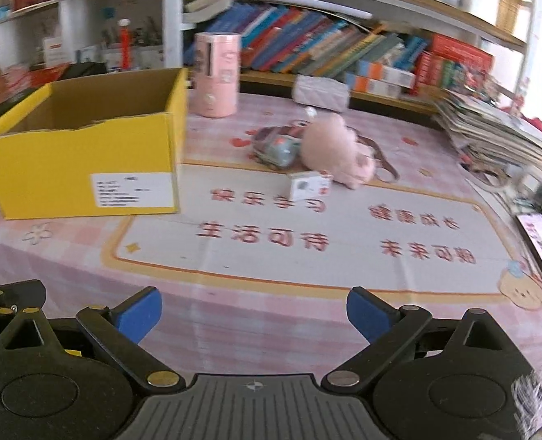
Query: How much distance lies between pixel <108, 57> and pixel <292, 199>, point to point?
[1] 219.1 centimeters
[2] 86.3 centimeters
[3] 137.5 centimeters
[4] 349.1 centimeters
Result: 2
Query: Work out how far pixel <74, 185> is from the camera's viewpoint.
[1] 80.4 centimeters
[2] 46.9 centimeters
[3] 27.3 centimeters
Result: 3
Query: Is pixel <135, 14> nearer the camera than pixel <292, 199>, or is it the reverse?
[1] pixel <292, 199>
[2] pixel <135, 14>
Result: 1
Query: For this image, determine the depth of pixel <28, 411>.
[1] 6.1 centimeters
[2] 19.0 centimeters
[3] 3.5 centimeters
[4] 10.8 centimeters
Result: 3
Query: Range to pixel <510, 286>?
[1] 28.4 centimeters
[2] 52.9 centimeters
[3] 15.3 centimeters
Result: 1
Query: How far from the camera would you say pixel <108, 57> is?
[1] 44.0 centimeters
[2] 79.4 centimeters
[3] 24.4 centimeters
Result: 2
